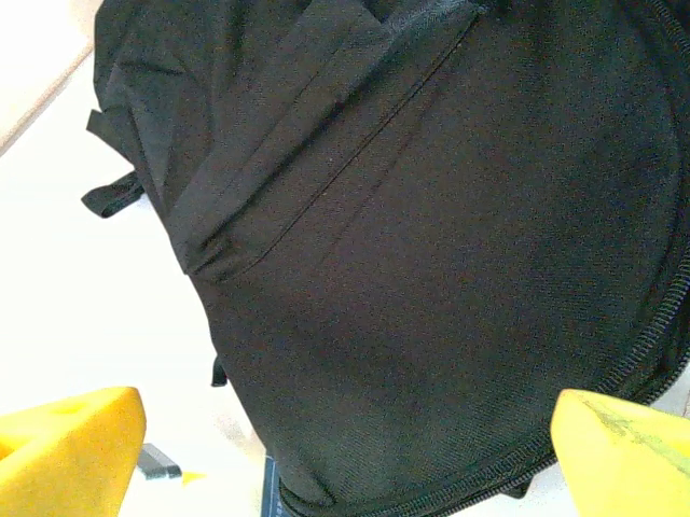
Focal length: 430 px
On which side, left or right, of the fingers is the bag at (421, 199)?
right
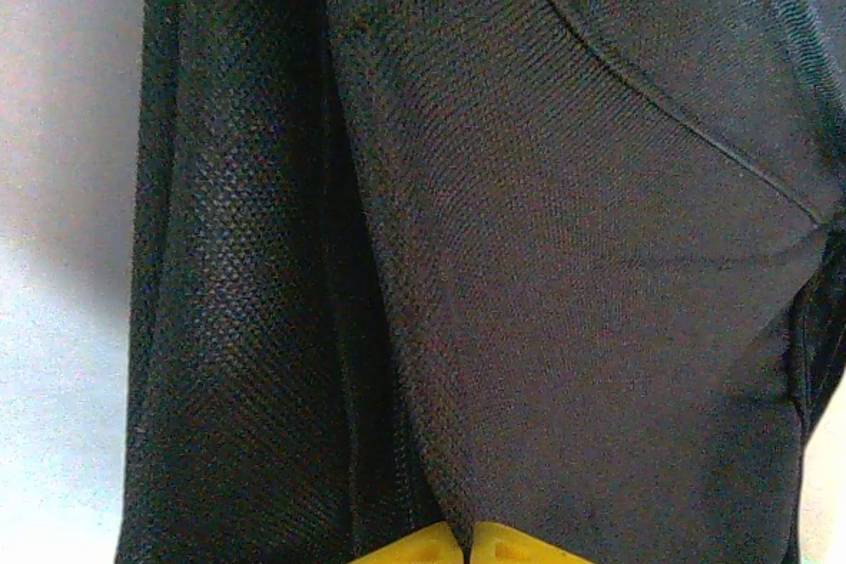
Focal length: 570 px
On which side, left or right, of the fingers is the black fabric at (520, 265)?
right
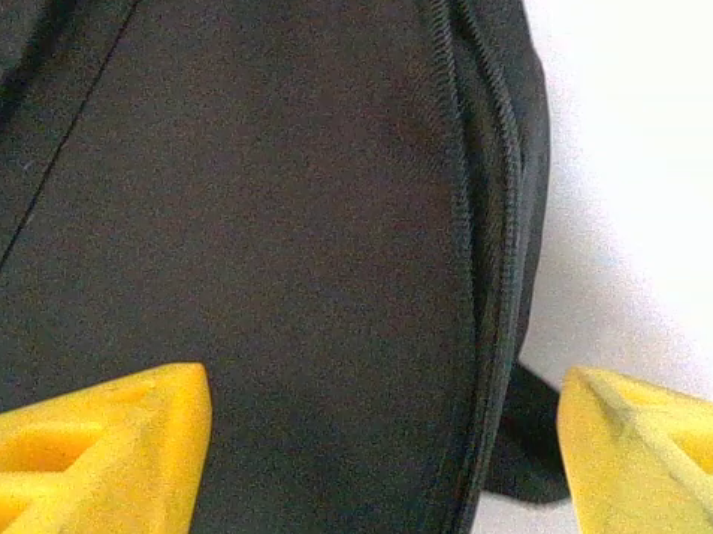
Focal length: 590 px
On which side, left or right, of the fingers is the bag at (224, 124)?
left
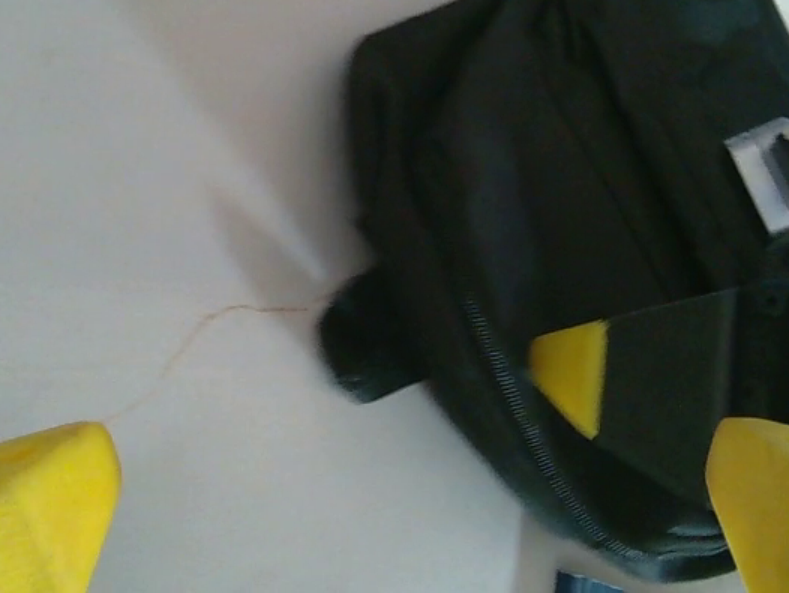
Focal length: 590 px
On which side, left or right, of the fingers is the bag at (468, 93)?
right
